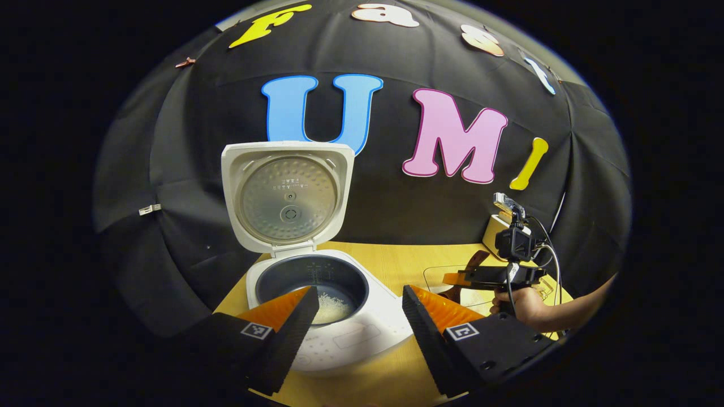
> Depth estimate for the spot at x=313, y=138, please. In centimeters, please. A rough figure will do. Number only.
45
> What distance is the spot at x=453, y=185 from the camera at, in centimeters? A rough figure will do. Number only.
55
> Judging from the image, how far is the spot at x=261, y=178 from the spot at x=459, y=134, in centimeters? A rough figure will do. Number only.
53
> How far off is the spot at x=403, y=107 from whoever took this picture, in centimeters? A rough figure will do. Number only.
41
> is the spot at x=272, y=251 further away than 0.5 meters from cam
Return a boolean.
false
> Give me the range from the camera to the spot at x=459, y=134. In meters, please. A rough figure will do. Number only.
0.45
